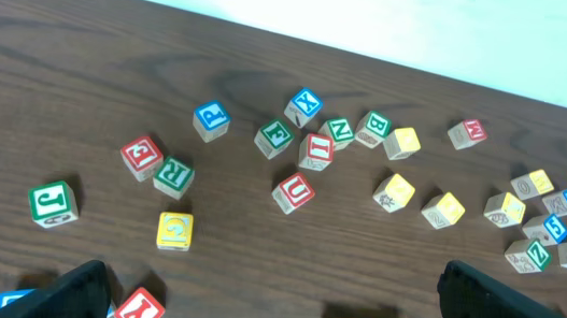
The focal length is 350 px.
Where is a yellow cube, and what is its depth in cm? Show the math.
Position in the image: (174, 234)
Edge pixels: (173, 250), (176, 213)
Size in the image = √((176 − 173)² + (250 − 213)²) = 37 px
Real size ≈ 3.3 cm
Depth = focal length × real size / size in the image = 350 × 3.3 / 37 = 31.2 cm
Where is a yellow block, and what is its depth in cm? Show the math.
Position in the image: (399, 188)
Edge pixels: (389, 180), (409, 198)
Size in the image = √((409 − 389)² + (198 − 180)²) = 27 px
Real size ≈ 3.1 cm
Depth = focal length × real size / size in the image = 350 × 3.1 / 27 = 40.2 cm
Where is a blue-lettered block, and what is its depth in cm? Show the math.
Position in the image: (303, 107)
Edge pixels: (293, 98), (312, 117)
Size in the image = √((312 − 293)² + (117 − 98)²) = 27 px
Real size ≈ 3.2 cm
Depth = focal length × real size / size in the image = 350 × 3.2 / 27 = 41.5 cm
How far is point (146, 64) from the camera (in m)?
0.41
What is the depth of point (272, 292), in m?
0.35
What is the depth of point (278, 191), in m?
0.37
